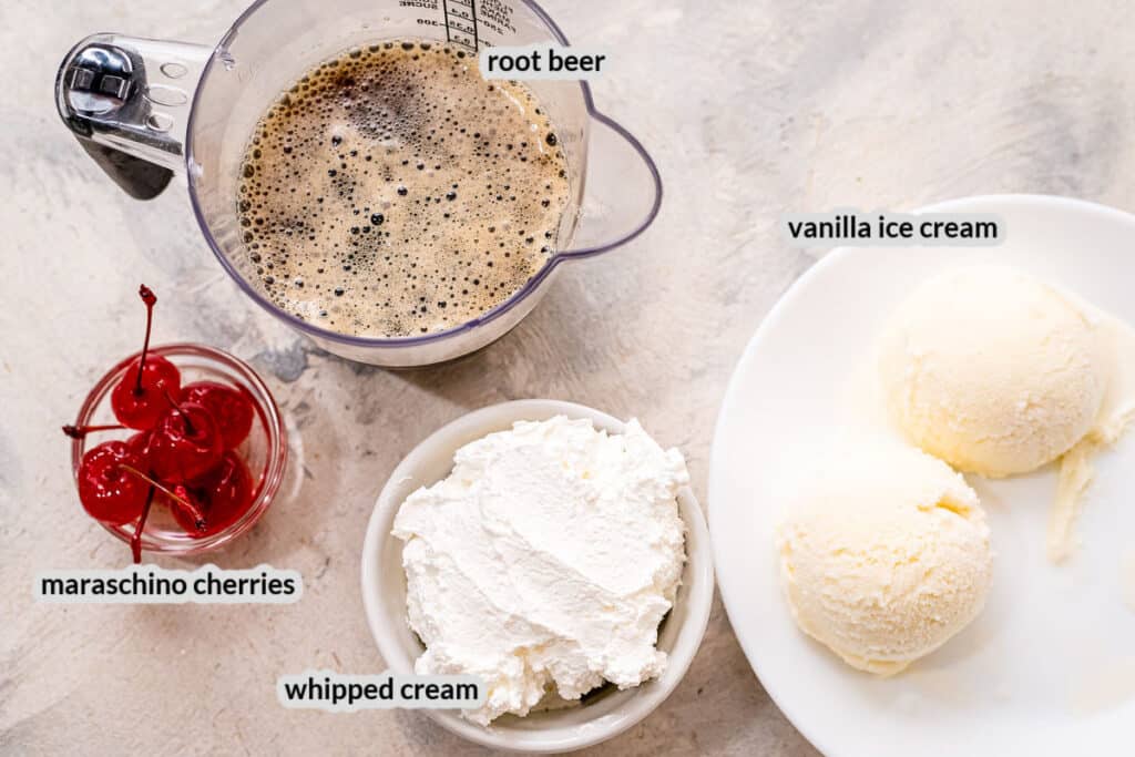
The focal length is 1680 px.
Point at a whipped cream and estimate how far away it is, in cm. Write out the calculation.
Pixel: (545, 562)
Edges: (440, 673), (656, 443)
Span in pixels = sqrt((656 - 440)^2 + (673 - 443)^2) = 316 px
Real span ≈ 9.5 cm
Depth = focal length * real span / span in pixels = 1680 * 9.5 / 316 = 50.5 cm
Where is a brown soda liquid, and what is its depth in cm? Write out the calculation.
Pixel: (399, 191)
Edges: (243, 227), (563, 156)
Span in pixels = sqrt((563 - 243)^2 + (227 - 156)^2) = 328 px
Real span ≈ 10.1 cm
Depth = focal length * real span / span in pixels = 1680 * 10.1 / 328 = 51.7 cm
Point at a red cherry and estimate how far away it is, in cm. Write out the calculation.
Pixel: (145, 380)
Edges: (140, 428), (153, 293)
Span in pixels = sqrt((153 - 140)^2 + (428 - 293)^2) = 136 px
Real span ≈ 4.2 cm
Depth = focal length * real span / span in pixels = 1680 * 4.2 / 136 = 51.9 cm
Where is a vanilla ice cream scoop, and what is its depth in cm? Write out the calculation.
Pixel: (887, 558)
Edges: (846, 660), (928, 456)
Span in pixels = sqrt((928 - 846)^2 + (660 - 456)^2) = 220 px
Real span ≈ 6.7 cm
Depth = focal length * real span / span in pixels = 1680 * 6.7 / 220 = 51.2 cm
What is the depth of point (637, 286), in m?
0.560
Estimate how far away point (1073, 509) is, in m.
0.529
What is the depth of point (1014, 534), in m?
0.533
